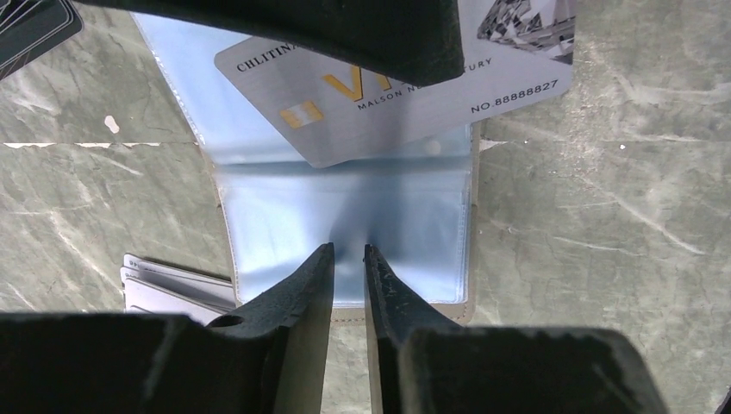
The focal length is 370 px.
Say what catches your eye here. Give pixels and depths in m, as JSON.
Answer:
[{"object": "silvery-grey card", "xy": [414, 112], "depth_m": 0.113}, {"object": "dark card", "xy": [34, 26], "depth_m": 0.135}]

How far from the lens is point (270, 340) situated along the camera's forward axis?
54mm

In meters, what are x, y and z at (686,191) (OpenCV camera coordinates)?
(0.106, -0.006, 0.121)

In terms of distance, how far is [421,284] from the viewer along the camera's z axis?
0.155 meters

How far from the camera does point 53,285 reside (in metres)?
0.209

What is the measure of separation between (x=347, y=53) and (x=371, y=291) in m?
0.058

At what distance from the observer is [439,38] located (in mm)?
83

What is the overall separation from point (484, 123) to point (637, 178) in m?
0.054

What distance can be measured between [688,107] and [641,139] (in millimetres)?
14

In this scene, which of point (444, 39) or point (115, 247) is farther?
point (115, 247)

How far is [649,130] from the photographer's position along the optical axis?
11.5cm

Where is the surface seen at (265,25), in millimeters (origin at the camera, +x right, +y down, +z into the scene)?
(-20, -37, 74)

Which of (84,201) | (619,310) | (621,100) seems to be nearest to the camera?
(621,100)

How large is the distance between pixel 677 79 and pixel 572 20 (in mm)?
45

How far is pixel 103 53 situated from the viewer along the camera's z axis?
138mm

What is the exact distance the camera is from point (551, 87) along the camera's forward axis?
0.345 feet

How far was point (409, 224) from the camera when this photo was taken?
0.144 meters

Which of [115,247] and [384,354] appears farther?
[115,247]
